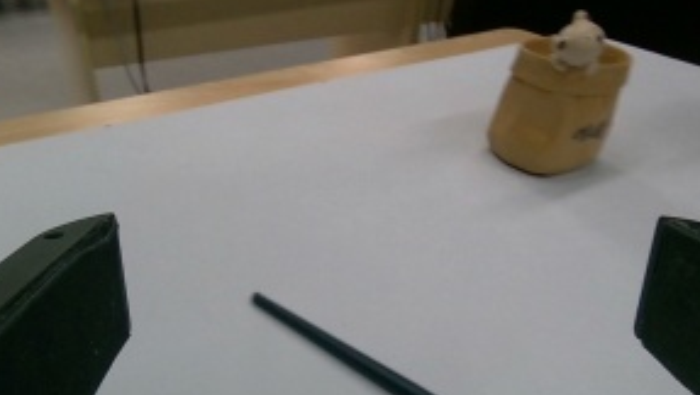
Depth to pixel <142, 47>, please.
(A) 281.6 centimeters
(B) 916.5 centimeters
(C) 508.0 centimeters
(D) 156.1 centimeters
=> (D)
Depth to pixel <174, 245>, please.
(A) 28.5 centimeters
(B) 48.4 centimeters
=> (A)
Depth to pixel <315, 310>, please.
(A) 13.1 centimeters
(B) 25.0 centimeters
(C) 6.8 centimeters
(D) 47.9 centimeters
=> (B)
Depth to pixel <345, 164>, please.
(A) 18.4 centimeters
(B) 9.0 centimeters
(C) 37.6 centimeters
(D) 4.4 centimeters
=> (C)
